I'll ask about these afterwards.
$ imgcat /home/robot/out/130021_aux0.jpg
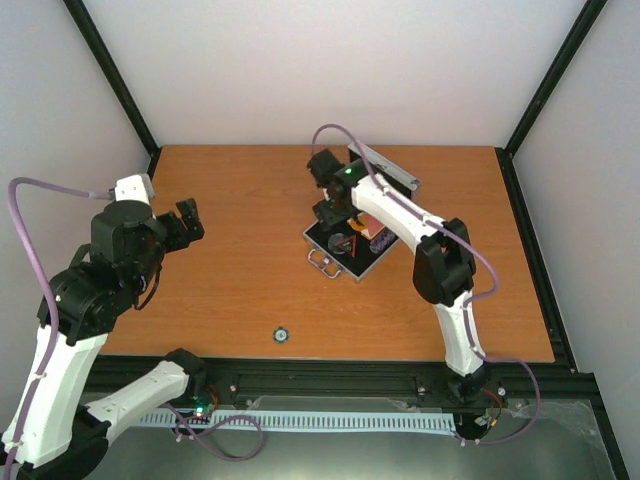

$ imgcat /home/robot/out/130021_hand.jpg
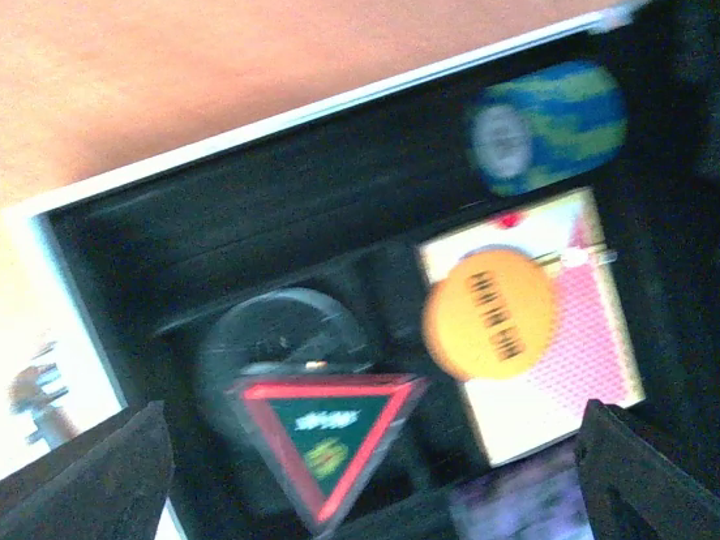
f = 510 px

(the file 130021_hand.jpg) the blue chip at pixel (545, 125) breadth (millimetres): 39
